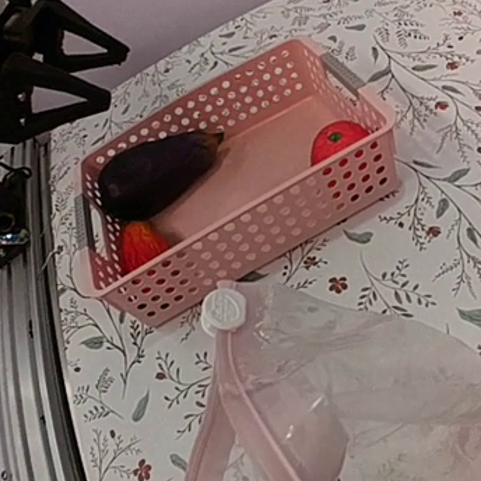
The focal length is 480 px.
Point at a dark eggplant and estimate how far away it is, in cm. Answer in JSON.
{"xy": [144, 179], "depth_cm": 46.6}
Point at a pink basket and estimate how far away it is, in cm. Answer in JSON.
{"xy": [263, 202], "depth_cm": 36.4}
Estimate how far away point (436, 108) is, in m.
0.481
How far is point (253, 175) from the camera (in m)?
0.501
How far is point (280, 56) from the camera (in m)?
0.502
